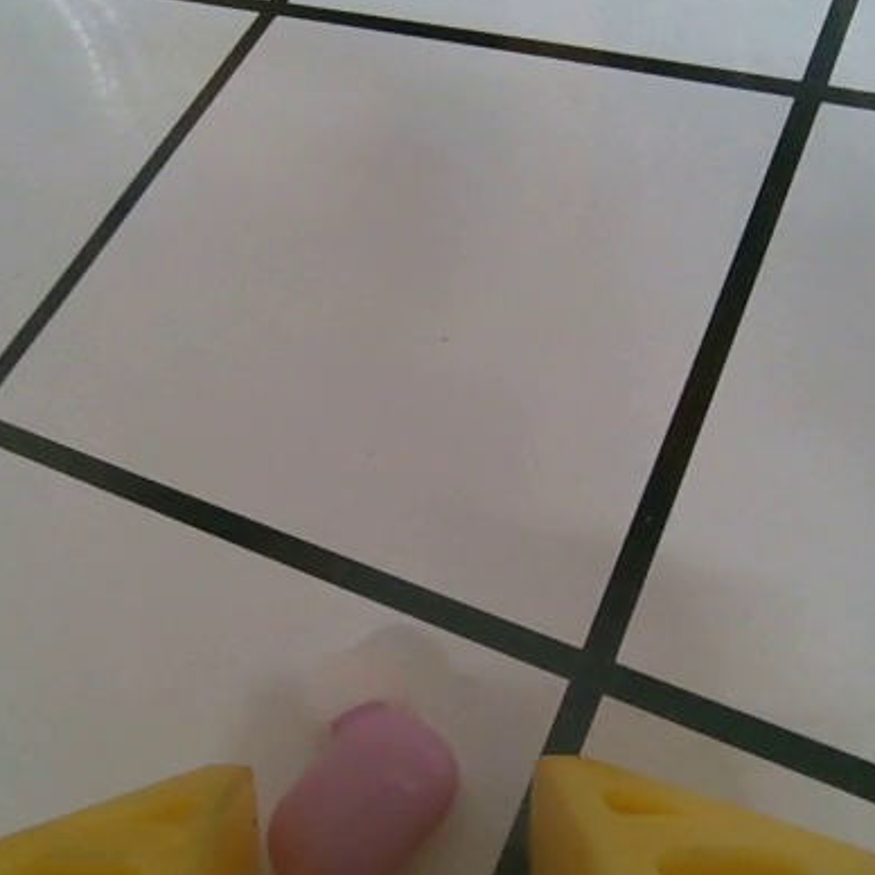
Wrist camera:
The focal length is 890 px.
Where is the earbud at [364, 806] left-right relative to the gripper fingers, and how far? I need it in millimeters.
Left by 3 mm.
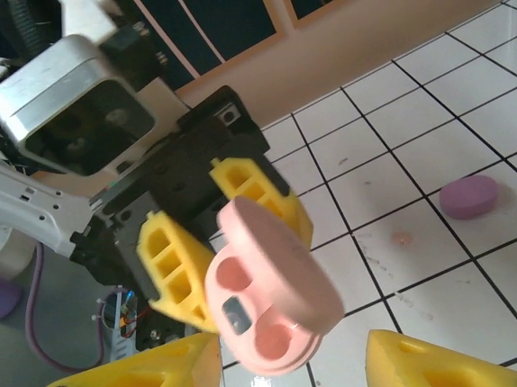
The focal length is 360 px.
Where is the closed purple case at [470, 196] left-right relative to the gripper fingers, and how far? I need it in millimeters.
Right by 197 mm.
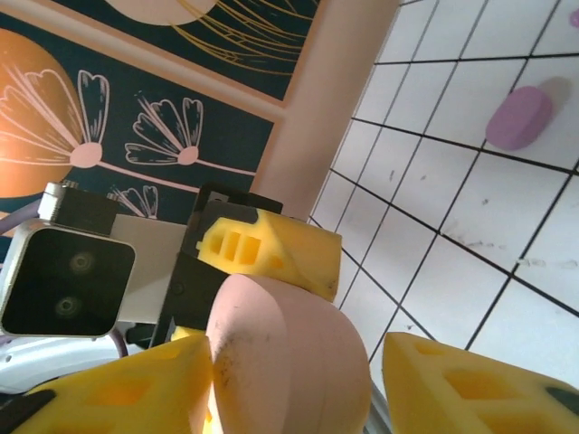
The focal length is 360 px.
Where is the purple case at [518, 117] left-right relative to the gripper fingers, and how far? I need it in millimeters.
Right by 209 mm.
